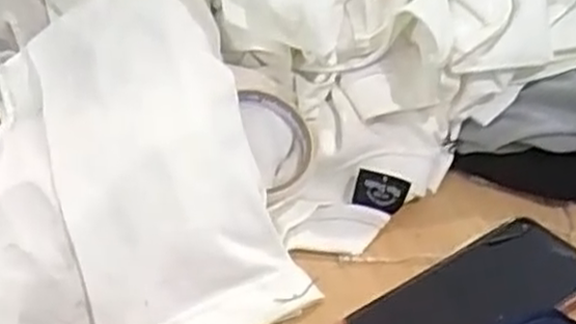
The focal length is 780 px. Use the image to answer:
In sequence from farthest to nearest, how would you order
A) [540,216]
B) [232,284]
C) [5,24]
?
[5,24]
[540,216]
[232,284]

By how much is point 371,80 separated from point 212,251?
0.595 ft

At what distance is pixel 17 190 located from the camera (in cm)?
51.1

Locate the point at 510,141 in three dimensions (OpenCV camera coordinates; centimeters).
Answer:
(15.8, -1.4, 55.4)

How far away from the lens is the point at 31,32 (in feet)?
2.280

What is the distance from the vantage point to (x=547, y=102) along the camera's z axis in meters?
0.550

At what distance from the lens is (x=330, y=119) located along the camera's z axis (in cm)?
58.8

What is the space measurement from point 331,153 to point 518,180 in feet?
0.451

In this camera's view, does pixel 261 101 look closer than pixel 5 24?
Yes

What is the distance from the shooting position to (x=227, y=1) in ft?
2.002

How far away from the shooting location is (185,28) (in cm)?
57.2

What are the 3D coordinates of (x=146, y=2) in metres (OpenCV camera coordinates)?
(-0.111, -0.124, 0.609)

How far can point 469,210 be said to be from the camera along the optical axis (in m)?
0.561

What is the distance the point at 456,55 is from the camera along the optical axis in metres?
0.535

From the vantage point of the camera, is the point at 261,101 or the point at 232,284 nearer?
the point at 232,284

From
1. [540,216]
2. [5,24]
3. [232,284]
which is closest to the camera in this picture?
[232,284]

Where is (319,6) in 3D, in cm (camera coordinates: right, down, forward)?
(2.1, -10.5, 53.0)

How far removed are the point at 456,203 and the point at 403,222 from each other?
45mm

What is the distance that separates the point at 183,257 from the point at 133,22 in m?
0.208

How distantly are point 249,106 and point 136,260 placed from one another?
160mm

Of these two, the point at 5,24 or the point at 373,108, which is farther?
the point at 5,24

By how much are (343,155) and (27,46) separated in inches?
11.59

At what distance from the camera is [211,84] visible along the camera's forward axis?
532mm
